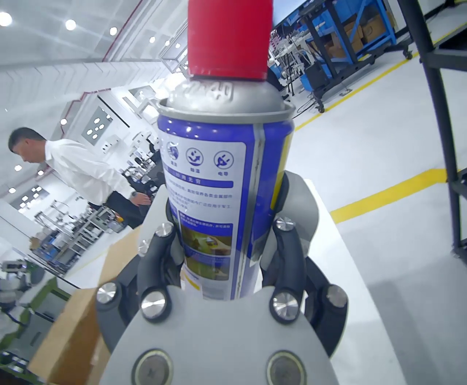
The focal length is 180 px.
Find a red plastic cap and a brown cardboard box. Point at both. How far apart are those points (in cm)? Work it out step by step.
Red plastic cap: at (229, 34), depth ≈ 5.8 cm
Brown cardboard box: at (73, 354), depth ≈ 36.8 cm
Gap in the image plane ≈ 58.7 cm
Depth gap = 36.8 - 5.8 = 31.0 cm
Straight-line distance = sqrt(gap in the image plane^2 + depth gap^2) = sqrt(58.7^2 + 31.0^2) = 66.4 cm
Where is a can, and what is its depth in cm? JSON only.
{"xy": [226, 135], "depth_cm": 6.1}
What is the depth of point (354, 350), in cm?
19.3
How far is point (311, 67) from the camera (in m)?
1.98
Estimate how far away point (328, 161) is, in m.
1.41
